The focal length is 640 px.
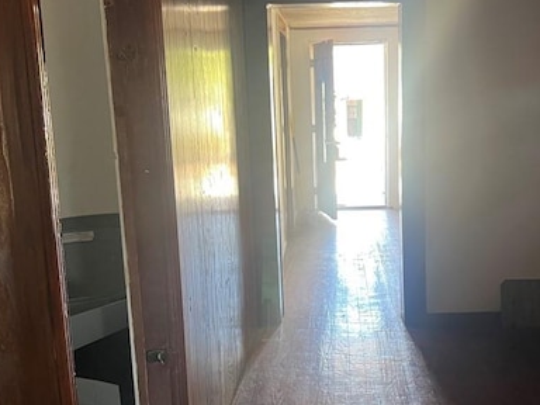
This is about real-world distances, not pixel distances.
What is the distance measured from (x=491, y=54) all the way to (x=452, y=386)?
1937mm

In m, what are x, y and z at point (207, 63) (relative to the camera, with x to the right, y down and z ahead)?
(-0.27, -0.59, 2.80)

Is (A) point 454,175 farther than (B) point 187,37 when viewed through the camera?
Yes

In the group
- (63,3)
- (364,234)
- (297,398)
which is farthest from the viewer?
(364,234)

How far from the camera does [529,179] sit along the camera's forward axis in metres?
3.82

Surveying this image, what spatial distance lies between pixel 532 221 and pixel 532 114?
65 centimetres

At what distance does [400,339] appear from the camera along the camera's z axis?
12.5 feet

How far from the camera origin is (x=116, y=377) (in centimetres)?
258

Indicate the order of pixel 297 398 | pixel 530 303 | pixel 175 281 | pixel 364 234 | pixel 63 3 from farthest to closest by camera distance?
pixel 364 234 > pixel 530 303 > pixel 297 398 > pixel 63 3 > pixel 175 281

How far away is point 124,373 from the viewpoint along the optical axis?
8.57 ft

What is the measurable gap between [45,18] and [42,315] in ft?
6.35

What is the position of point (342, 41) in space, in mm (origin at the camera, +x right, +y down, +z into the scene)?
(882, -1947, 7786)

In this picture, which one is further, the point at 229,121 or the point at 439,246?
the point at 439,246

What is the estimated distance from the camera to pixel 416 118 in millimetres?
3843

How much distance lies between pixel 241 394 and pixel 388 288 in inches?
75.7

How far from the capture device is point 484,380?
3220 millimetres

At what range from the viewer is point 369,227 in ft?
23.3

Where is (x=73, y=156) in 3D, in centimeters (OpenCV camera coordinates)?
(-81, -19, 274)

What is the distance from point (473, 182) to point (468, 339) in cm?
96

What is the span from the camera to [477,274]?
3.94 meters

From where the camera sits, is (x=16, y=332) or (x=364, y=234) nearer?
(x=16, y=332)

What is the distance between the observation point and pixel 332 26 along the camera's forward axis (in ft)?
25.2

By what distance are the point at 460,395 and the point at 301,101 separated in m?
5.15
